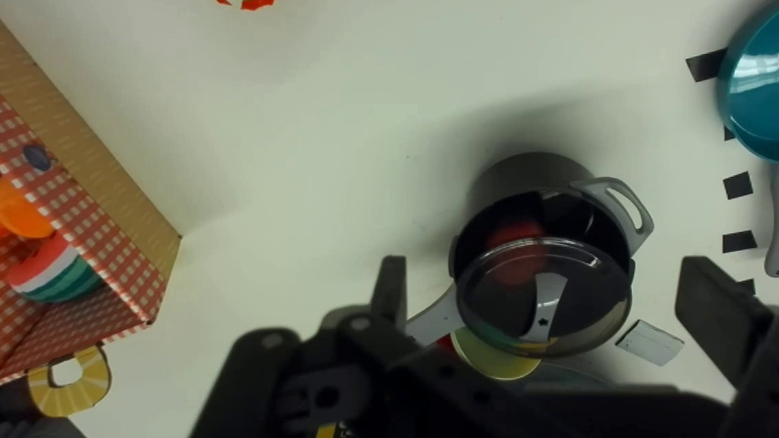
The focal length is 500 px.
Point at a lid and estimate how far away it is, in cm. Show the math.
Pixel: (545, 291)
Edges: (457, 300), (631, 293)
Size in pixels = √((631 − 457)² + (300 − 293)²) = 174 px
Actual size ≈ 11.2 cm
Distance = focal length × actual size / size in pixels = 500 × 11.2 / 174 = 32.2 cm
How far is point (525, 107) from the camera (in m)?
0.366
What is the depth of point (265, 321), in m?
0.484
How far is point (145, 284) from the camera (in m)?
0.367
